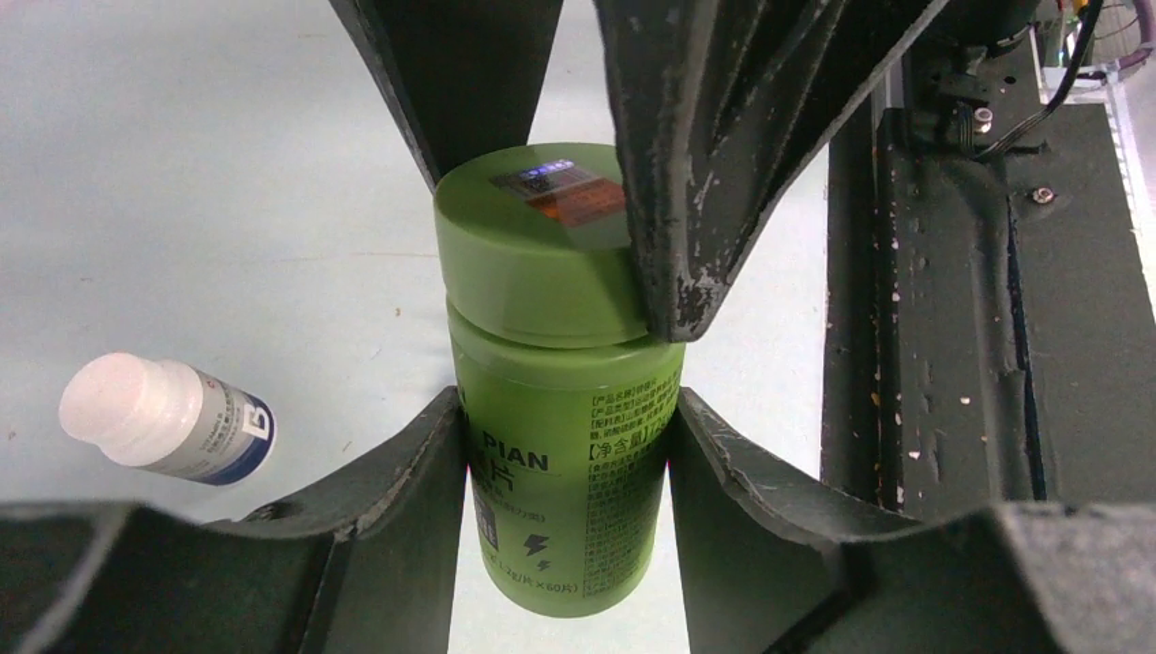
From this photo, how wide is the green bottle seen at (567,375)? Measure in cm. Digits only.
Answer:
4.3
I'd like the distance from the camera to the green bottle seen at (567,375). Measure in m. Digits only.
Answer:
0.100
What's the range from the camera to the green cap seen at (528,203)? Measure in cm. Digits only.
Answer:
10.1
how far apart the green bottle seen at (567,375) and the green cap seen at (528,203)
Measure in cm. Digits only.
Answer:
3.0
